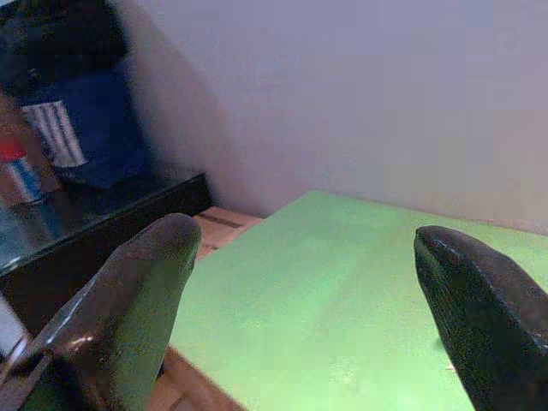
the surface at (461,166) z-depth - 52.0 cm
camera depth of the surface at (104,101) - 88.1 cm
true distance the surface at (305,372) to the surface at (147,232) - 31.6 cm
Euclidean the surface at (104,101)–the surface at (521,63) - 87.5 cm
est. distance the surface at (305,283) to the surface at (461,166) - 29.7 cm
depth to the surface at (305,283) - 47.4 cm
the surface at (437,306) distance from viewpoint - 8.9 cm
